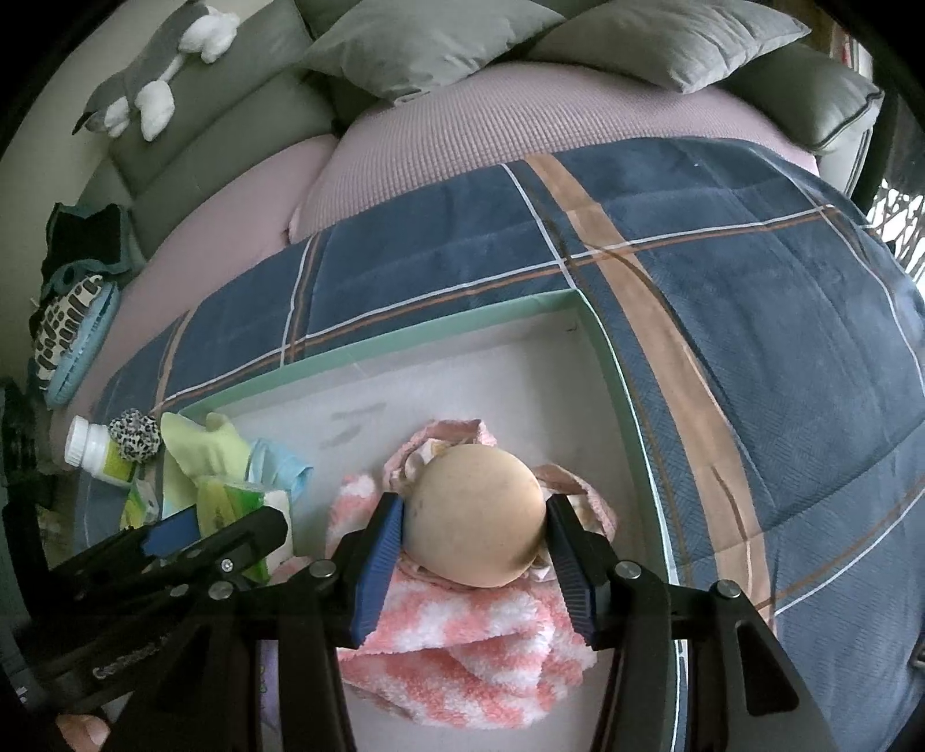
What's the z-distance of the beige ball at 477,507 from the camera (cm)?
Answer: around 10.8 cm
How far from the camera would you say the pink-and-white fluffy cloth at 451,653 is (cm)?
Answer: around 10.9 cm
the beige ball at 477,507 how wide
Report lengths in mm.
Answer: around 45 mm
